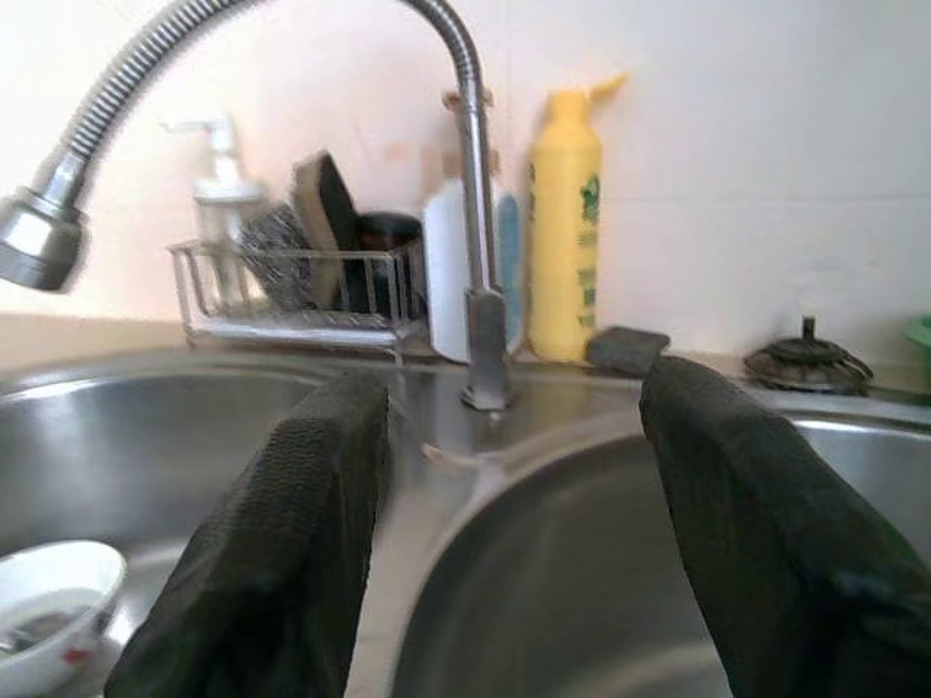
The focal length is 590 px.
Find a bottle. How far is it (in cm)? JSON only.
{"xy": [568, 149], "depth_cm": 39.3}
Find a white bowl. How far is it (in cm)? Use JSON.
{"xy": [69, 575], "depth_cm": 42.5}
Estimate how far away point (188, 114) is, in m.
0.518
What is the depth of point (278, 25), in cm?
47.2
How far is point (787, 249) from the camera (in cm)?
40.8
